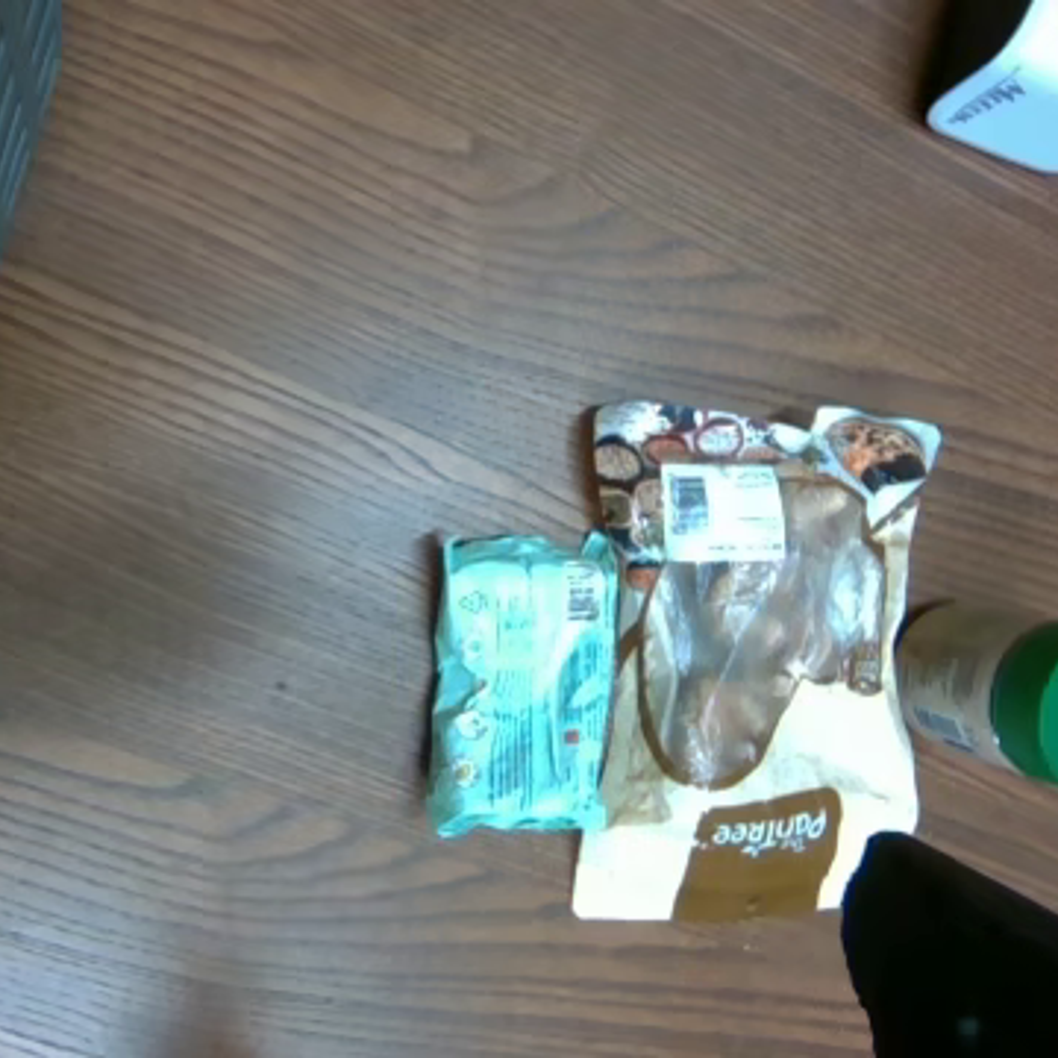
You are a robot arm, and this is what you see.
<question>gripper aperture needed for the pale green packet, in centimeters?</question>
<answer>6.9 cm.</answer>
<question>What is the longest dimension of the pale green packet, in centimeters?</question>
<answer>11.4 cm.</answer>
<question>From where this photo was taken, how far away is the pale green packet, in centimeters?</question>
<answer>38.2 cm.</answer>
